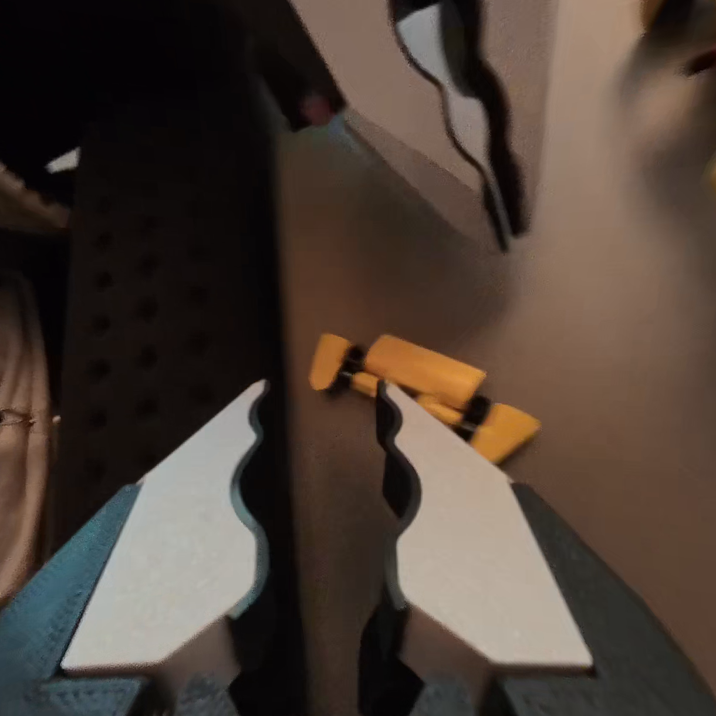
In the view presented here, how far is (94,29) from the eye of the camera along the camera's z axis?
0.25 metres

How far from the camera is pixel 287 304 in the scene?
20.5 centimetres

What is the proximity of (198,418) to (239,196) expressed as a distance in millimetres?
101

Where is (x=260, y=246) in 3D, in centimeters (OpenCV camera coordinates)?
(-4.3, -4.5, 21.0)

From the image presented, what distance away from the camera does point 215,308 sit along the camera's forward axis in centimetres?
19.0

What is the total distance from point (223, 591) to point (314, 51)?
0.13 metres

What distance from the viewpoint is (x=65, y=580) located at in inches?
2.62

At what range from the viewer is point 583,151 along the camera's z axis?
195 millimetres

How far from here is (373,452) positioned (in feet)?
0.55

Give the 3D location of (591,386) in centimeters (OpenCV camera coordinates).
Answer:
(7.5, 1.1, 15.9)

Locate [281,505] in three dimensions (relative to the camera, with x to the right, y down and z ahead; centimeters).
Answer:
(-2.8, 5.4, 16.2)

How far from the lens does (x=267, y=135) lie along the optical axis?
0.25 metres

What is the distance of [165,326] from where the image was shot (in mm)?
192

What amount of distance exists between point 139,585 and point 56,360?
0.801 ft

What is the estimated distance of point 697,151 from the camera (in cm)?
18.2
